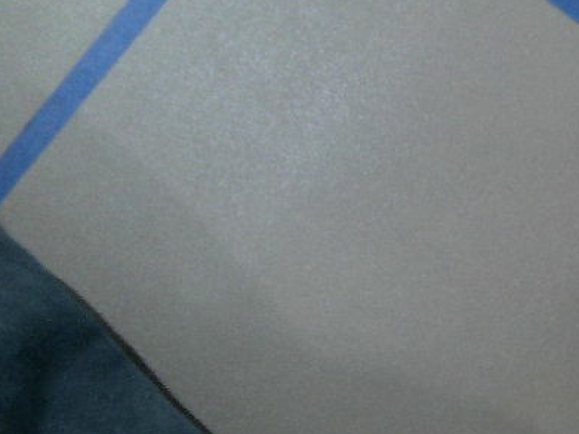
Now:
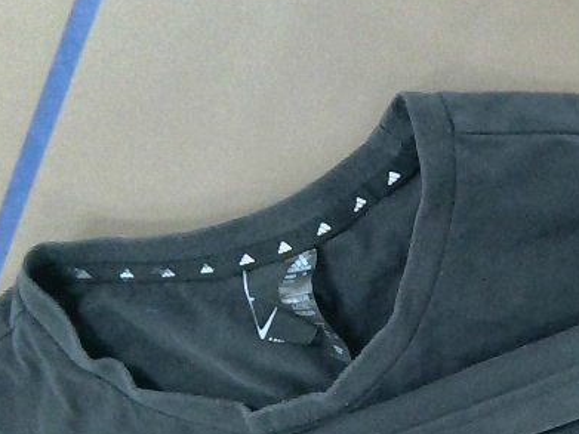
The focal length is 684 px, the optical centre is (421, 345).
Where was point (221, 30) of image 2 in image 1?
[226, 166]
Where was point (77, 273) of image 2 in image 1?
out of view
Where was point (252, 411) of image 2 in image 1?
out of view
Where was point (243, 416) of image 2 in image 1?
out of view
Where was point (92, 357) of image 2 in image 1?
out of view
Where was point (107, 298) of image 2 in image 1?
out of view
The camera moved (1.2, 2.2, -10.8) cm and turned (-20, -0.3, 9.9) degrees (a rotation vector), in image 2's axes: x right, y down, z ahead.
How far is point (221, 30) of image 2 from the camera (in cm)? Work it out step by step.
In image 1: (226, 166)
Lens distortion: small
Without the rotation = (226, 166) rotated by (20, 0.3, -9.9) degrees = (143, -80)
Shift in y = -80 - 30 = -110 px
Pixels from centre = -80 - 345 = -425 px
Depth = (focal length * move down - pixels from centre * move ahead) / shift = (684 * 2.2 - (-425) * (-10.8)) / (-110) = (1504.8 - 4590) / (-110) = -3085.2 / (-110) = 28.0 cm
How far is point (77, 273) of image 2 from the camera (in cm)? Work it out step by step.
In image 1: out of view, so can't triangulate
Depth ≈ 30.7 cm
